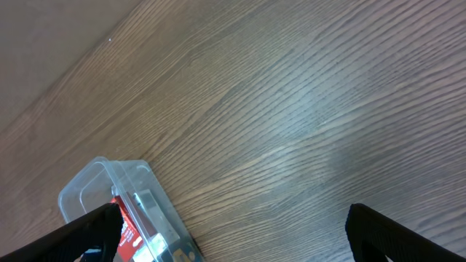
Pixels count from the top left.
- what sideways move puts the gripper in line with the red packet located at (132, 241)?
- 6.3 inches left, roughly.
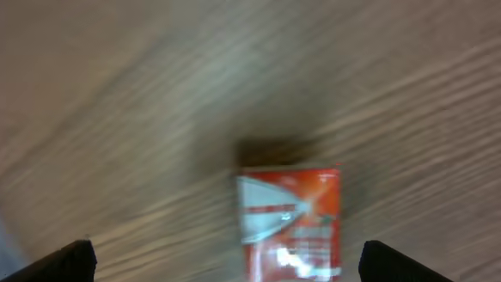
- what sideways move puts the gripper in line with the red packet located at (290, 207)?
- 1.9 inches right, roughly.
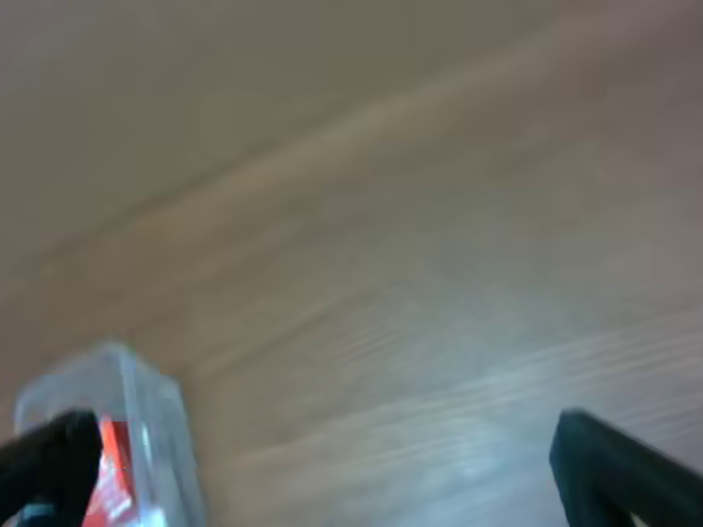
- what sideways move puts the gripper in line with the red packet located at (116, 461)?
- 7.0 inches left, roughly.
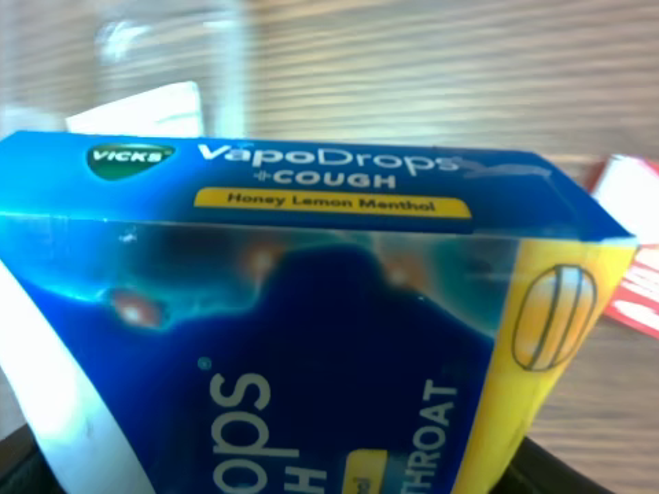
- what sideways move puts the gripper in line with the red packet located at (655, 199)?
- 8.6 inches right, roughly.
